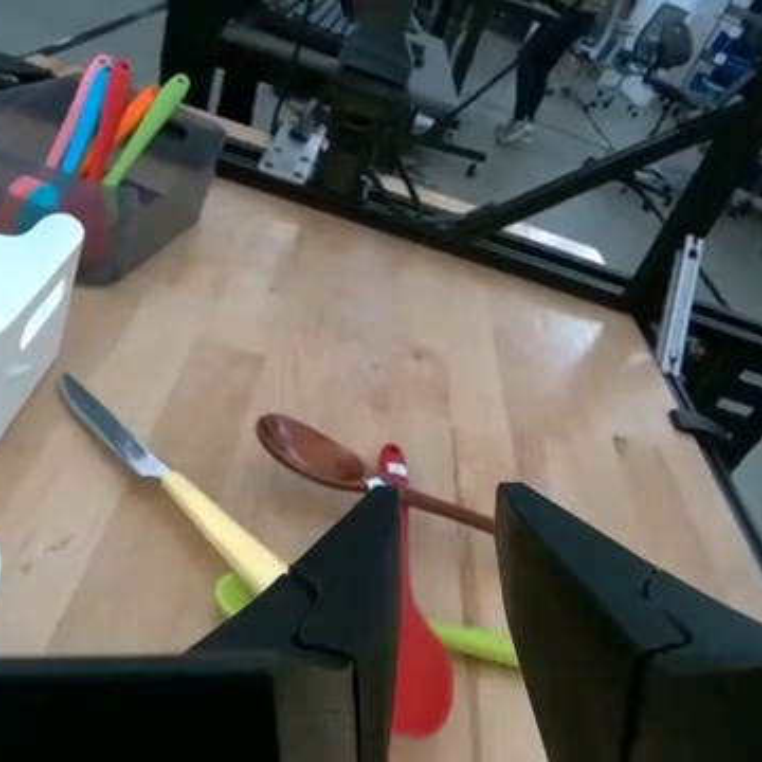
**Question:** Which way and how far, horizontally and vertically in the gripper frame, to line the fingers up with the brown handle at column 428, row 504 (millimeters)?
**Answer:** Right by 16 millimeters and down by 139 millimeters

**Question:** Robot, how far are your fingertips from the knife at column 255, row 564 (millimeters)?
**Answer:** About 225 millimeters

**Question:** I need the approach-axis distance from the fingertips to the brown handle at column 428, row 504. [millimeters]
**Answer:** About 246 millimeters

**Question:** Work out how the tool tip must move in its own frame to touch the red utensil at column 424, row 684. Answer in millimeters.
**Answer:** Right by 8 millimeters, down by 160 millimeters and forward by 131 millimeters

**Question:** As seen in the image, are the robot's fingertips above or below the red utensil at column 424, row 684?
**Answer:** Above

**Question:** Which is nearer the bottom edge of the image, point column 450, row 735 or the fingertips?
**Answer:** Point column 450, row 735

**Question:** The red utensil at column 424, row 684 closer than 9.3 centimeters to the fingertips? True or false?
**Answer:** False

